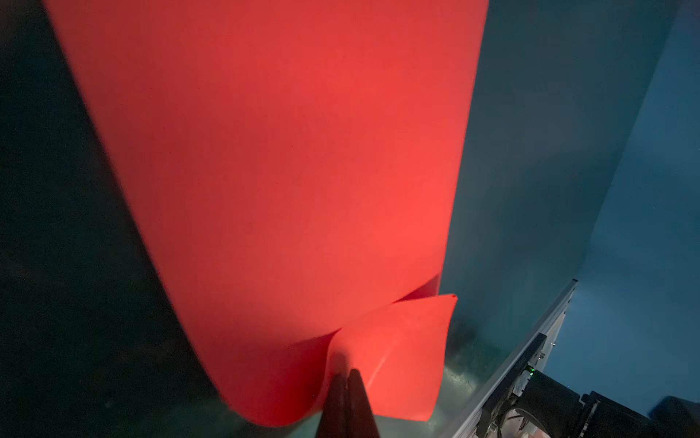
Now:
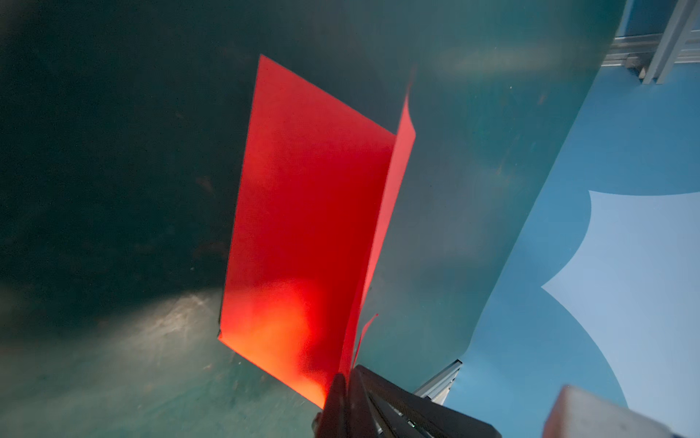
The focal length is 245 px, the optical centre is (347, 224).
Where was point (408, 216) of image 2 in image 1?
[481, 153]
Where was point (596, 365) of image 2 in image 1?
out of view
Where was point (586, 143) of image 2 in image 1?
out of view
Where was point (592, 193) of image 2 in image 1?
out of view
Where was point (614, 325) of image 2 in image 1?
out of view
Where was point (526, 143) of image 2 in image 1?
out of view
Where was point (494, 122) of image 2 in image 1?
out of view
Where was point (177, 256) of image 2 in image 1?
[101, 404]
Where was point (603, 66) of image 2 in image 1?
out of view
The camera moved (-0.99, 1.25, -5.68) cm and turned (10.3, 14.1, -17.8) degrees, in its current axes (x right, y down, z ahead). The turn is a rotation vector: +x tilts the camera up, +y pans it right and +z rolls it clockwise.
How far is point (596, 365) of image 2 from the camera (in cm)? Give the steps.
In image 1: out of view, so can't triangulate
Depth by eye ≈ 46.4 cm
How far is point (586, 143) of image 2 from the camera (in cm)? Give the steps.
In image 1: out of view, so can't triangulate
Depth by eye ≈ 49.0 cm
